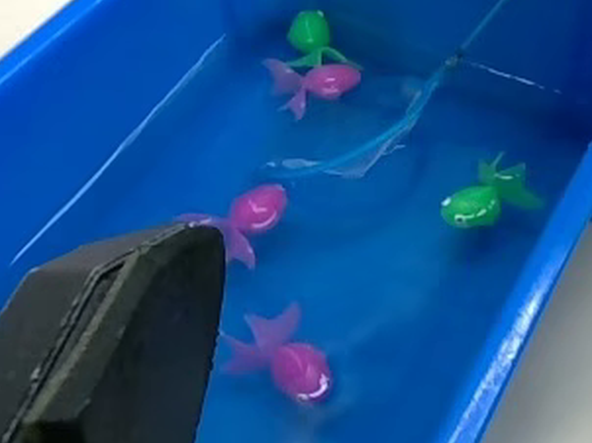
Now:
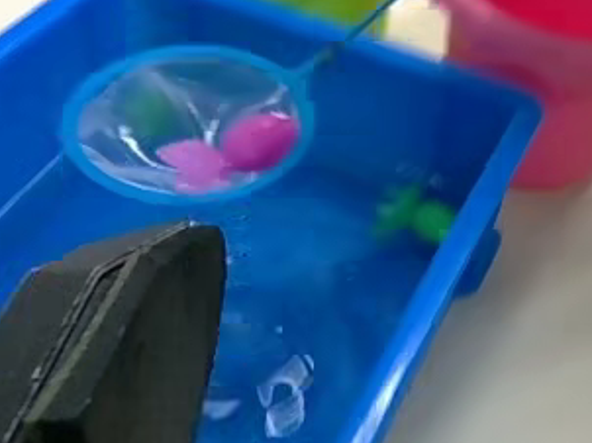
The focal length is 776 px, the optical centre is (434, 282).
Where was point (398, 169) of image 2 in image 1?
[533, 85]
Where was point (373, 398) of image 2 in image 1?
[514, 320]
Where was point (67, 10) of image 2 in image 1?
out of view
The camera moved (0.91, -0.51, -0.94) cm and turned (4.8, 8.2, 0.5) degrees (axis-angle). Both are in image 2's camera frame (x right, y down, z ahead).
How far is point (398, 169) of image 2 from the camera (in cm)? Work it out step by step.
In image 1: (533, 85)
Lens distortion: small
With the camera's turn undone = (533, 85) rotated by (-4.8, -8.2, -0.5) degrees = (419, 154)
Disparity in x = 419 − 398 = 21 px
Pixels from centre = 419 − 434 = -15 px
Depth = (focal length × move right − pixels from centre × move ahead) ÷ disparity = (776 × 0.91 − (-15) × (-0.94)) ÷ 21 = (706.16 − 14.1) ÷ 21 = 692.06 ÷ 21 = 33.0 cm
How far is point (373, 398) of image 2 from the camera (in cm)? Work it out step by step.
In image 1: (514, 320)
Lens distortion: small
With the camera's turn undone = (514, 320) rotated by (-4.8, -8.2, -0.5) degrees = (403, 385)
Disparity in x = 403 − 373 = 30 px
Pixels from centre = 403 − 434 = -31 px
Depth = (focal length × move right − pixels from centre × move ahead) ÷ disparity = (776 × 0.91 − (-31) × (-0.94)) ÷ 30 = (706.16 − 29.14) ÷ 30 = 677.02 ÷ 30 = 22.6 cm
